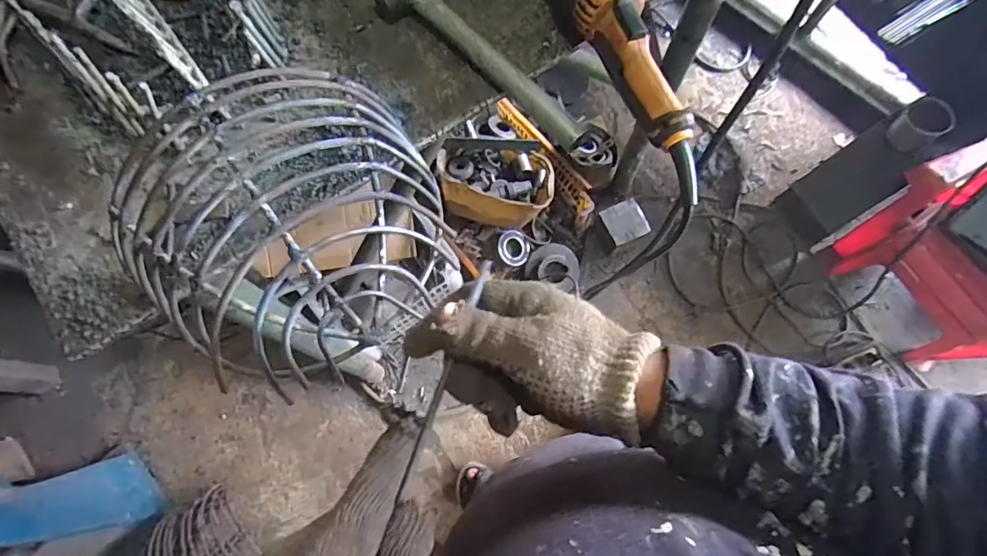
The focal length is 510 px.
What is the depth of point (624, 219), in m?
1.278
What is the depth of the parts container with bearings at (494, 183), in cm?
121.8
